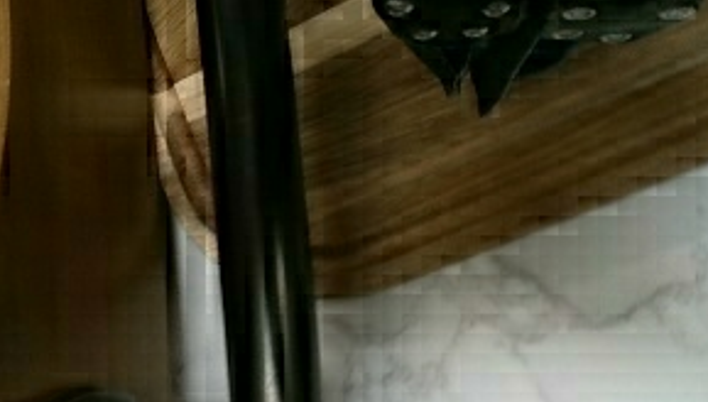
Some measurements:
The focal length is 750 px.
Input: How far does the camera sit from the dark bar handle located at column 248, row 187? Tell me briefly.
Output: About 171 millimeters from the camera.
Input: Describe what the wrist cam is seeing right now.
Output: A wooden board with a rounded corner lies on a white, grey-veined marble-look surface. A glossy black bar runs up through the frame left of centre, with a blurry brown shape along the left edge. At the top, a black pointed part with shiny round studs, probably the gripper, hangs over the board.
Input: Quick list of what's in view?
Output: Wooden board, glossy black bar, black studded pointed part, blurry brown shape, marble-look surface.
